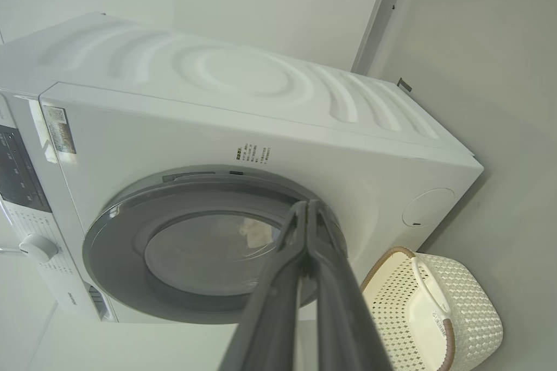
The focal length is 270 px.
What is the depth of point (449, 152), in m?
0.518
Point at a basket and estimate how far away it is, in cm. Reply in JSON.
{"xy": [442, 324], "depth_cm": 40.8}
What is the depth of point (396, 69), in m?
0.892
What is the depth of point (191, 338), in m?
1.233
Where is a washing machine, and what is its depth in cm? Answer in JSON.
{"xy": [155, 135], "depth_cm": 35.5}
